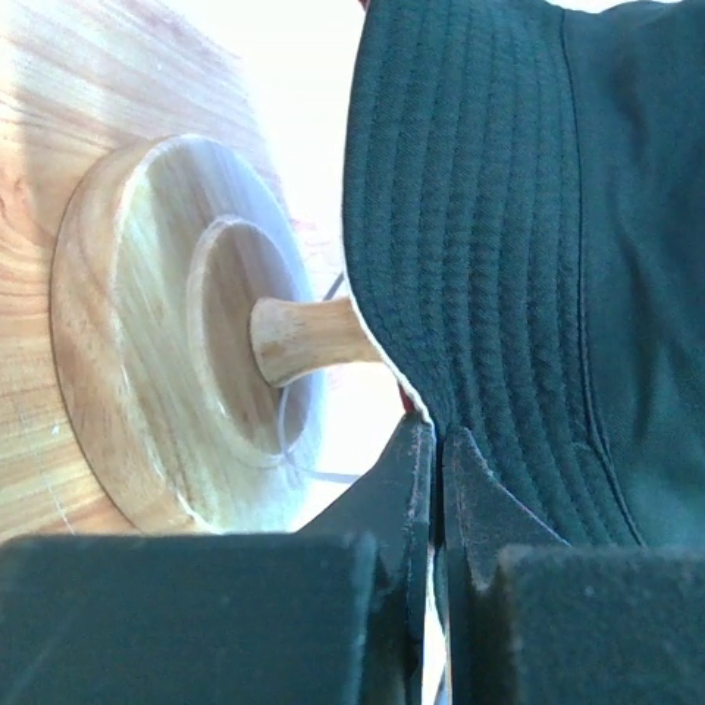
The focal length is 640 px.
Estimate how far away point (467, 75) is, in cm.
17.3
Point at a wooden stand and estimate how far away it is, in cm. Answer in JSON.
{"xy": [176, 263], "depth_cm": 19.7}
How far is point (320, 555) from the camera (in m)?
0.035
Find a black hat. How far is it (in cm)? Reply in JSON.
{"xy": [674, 221], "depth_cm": 18.6}
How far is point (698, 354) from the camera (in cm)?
17.8
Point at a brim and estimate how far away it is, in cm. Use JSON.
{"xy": [463, 191], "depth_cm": 16.6}
